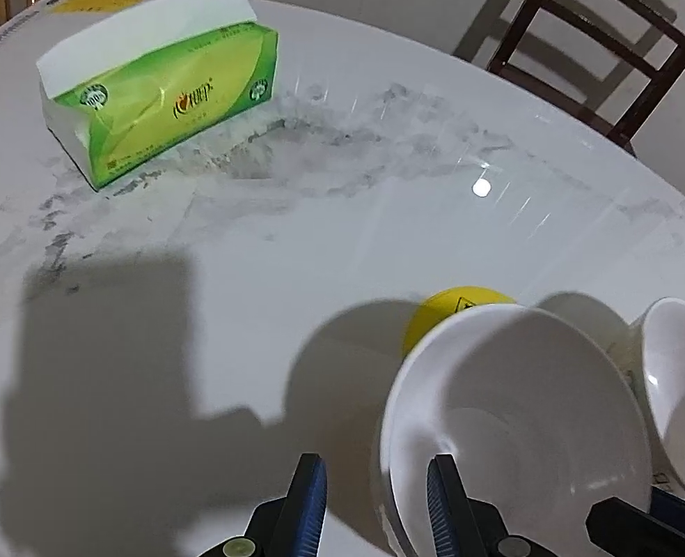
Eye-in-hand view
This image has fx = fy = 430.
(1) So how much further back is the surface at (191, 24) than the surface at (246, 394), then in cm? Use a full sentence.
Solution: Along the optical axis, the surface at (191, 24) is offset behind the surface at (246, 394) by 3.2 cm.
(2) The surface at (547, 302) is how far from the camera in cm? Tell me briefly.
Solution: The depth of the surface at (547, 302) is 23.8 cm.
(3) How far from the camera would you say the surface at (232, 94) is in cm? Use a full sentence.
Solution: The distance between the lens and the surface at (232, 94) is 24.5 cm.
(4) When you look at this picture and think about how far things are from the camera, which would you say is nearer, the surface at (76, 309) or the surface at (287, 219)? Use a full sentence.
Solution: Between the surface at (76, 309) and the surface at (287, 219), the lens is nearest to the surface at (76, 309).
(5) is the surface at (569, 298) closer than 10 cm to the camera
Solution: No
(6) Measure the surface at (191, 24) to the surface at (246, 394), straight line. In cm, please. Reply in plain English.
Solution: Straight-line distance, the surface at (191, 24) to the surface at (246, 394): 20.7 cm.
(7) How far off is the surface at (547, 302) from the surface at (232, 94) in cm? Use a full sentence.
Solution: Going straight from the surface at (232, 94) to the surface at (547, 302) covers 23.1 cm.
